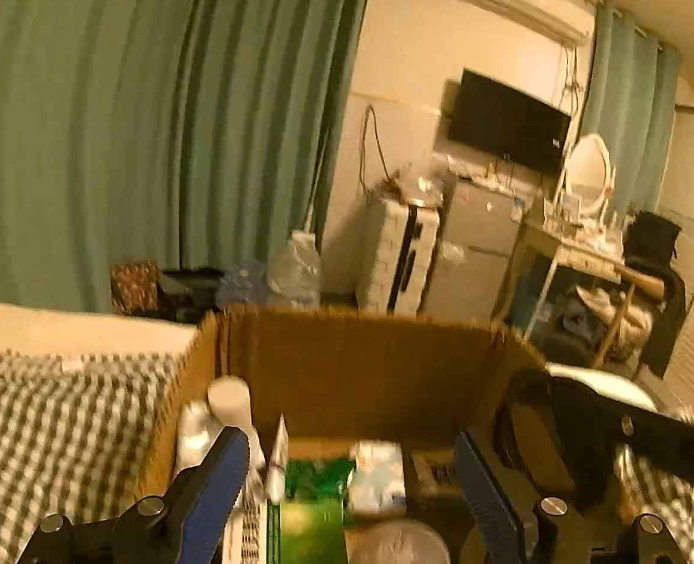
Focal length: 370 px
* **the cardboard box at <365, 360> depth (cm):** 30.7
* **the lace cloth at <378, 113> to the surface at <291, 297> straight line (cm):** lace cloth not visible
* **the surface at <635, 135> observed depth (cm):** 174.7
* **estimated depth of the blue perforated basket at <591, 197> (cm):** not in frame
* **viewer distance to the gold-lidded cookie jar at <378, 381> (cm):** not in view
* **range the surface at <115, 94> to the surface at <445, 483> (cm):** 159.9
